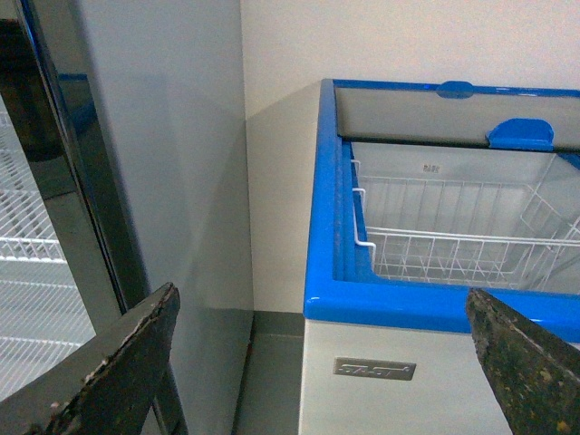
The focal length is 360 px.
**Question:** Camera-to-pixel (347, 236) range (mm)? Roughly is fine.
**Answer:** Around 371 millimetres.

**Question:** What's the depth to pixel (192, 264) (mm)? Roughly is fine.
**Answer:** Around 491 millimetres.

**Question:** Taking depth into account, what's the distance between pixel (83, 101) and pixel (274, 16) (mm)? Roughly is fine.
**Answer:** Around 544 millimetres.

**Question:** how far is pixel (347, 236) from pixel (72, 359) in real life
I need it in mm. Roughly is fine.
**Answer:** Around 319 millimetres.

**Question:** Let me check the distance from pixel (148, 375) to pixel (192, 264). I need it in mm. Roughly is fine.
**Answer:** Around 421 millimetres.

